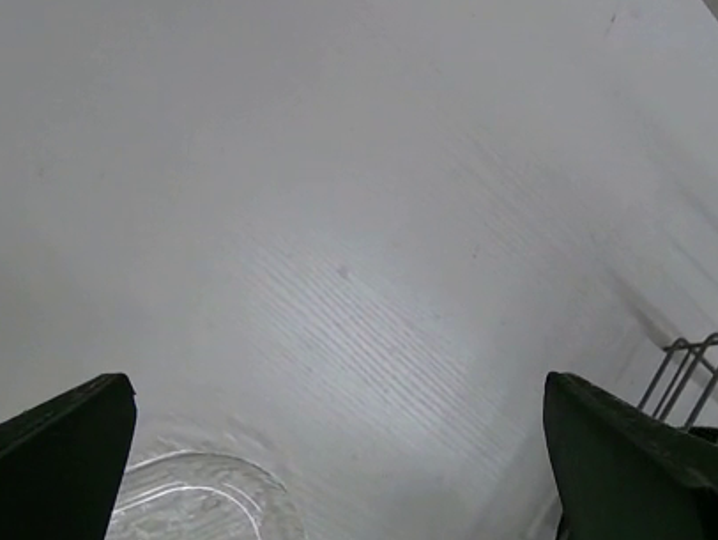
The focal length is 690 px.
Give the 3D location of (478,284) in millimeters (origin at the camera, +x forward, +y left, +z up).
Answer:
(403, -70, -9)

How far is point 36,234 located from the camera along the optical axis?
319mm

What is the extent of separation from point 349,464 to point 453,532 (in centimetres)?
8.1

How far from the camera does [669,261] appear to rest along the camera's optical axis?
45.5cm

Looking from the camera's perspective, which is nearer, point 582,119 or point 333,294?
point 333,294

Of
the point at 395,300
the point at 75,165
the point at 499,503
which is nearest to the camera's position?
the point at 75,165

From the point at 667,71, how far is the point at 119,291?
36.6cm

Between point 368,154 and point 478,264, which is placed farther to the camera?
point 478,264

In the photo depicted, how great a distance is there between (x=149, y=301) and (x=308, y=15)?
169 mm

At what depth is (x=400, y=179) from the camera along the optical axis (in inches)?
15.18

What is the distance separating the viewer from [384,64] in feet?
1.254

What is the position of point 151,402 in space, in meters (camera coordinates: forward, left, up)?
(0.337, 0.102, -0.065)

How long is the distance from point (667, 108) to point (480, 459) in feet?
0.845

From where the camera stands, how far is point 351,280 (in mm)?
375

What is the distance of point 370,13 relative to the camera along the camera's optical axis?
1.245ft

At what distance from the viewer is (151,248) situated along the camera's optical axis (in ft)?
1.106

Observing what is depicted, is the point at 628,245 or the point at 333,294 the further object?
the point at 628,245

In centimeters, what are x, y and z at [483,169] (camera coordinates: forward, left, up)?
(40.4, -7.2, 5.8)

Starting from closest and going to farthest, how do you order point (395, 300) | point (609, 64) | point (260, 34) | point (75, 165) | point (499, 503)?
1. point (75, 165)
2. point (260, 34)
3. point (395, 300)
4. point (499, 503)
5. point (609, 64)

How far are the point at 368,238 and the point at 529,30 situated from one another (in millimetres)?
161

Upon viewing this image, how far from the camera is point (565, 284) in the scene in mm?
425

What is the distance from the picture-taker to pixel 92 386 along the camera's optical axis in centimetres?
13.4

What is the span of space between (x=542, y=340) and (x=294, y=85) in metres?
0.208
